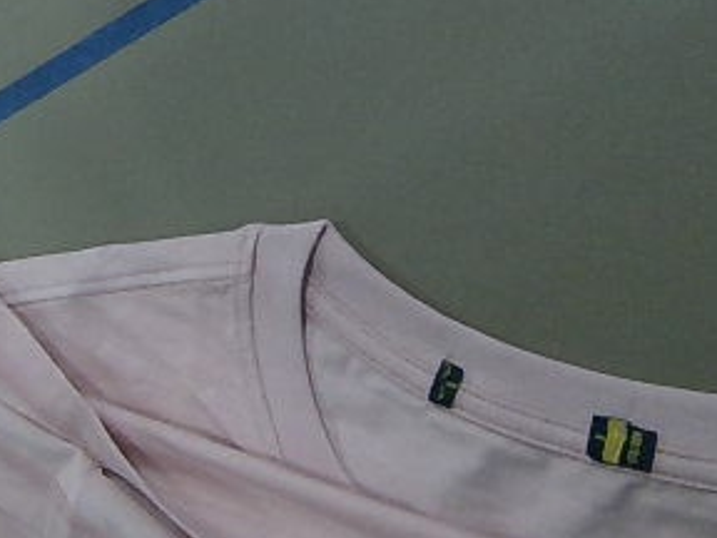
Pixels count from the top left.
Looking through the camera, the spot at (235,481) is about 36 centimetres away.
Relative to the camera, the spot at (80,100) sits at a depth of 37 centimetres.
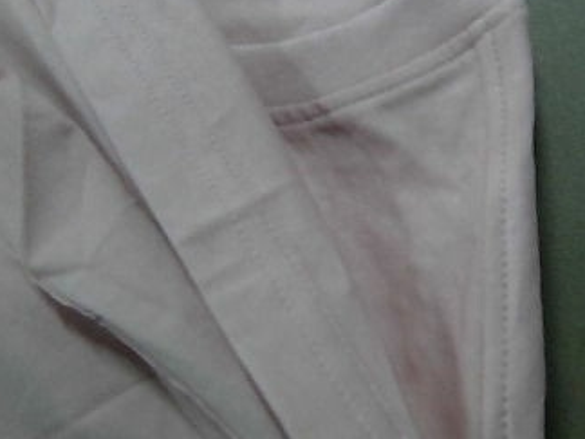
Looking through the camera, the spot at (262,353) is about 19 centimetres away.
Relative to the camera, the spot at (470,214) sits at a depth of 19 centimetres.
